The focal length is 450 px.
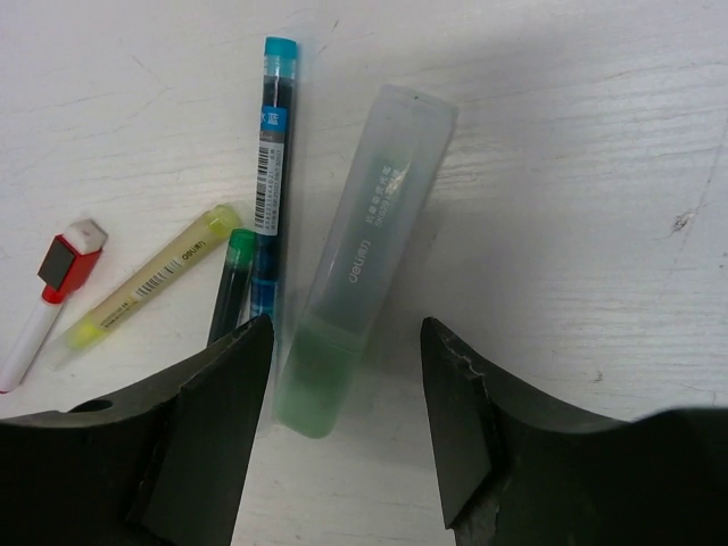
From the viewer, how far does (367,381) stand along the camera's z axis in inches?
6.37

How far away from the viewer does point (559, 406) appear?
0.257 ft

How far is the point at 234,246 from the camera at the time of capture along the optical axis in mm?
154

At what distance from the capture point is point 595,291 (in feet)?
0.43

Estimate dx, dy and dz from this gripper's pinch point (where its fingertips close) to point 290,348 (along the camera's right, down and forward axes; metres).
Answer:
(-0.019, 0.007, 0.003)

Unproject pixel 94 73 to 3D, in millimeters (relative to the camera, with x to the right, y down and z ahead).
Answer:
(-97, -74, 158)

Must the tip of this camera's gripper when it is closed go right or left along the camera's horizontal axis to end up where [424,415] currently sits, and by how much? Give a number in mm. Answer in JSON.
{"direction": "right", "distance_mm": 28}

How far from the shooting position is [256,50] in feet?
0.46

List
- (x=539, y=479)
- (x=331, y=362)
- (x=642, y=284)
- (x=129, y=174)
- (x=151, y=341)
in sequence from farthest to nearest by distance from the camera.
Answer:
(x=151, y=341) → (x=129, y=174) → (x=331, y=362) → (x=642, y=284) → (x=539, y=479)

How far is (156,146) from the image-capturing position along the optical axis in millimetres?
159

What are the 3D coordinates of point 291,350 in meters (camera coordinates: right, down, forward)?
(-0.025, 0.024, 0.152)

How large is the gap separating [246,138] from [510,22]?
87 millimetres

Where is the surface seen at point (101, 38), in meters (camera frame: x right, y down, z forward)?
(-0.091, -0.084, 0.153)

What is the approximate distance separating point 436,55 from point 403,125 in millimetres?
21

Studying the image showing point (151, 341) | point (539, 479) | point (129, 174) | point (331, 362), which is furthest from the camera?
point (151, 341)

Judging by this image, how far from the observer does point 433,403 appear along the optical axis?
12.6 cm

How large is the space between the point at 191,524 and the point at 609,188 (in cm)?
12.9

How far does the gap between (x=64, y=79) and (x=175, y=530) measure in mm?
164

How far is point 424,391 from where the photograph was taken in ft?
0.51

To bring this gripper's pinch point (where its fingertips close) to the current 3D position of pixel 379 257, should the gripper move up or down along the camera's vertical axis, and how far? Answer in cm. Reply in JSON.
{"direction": "up", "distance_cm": 2.3}

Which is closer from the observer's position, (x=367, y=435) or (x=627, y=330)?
(x=627, y=330)

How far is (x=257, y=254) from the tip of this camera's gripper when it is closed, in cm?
3.9

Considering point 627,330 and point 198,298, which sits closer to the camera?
point 627,330

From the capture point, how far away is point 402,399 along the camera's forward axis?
160 millimetres

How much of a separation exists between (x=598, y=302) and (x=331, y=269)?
0.08 metres

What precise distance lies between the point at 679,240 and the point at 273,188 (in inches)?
4.67

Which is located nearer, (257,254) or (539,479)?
(539,479)
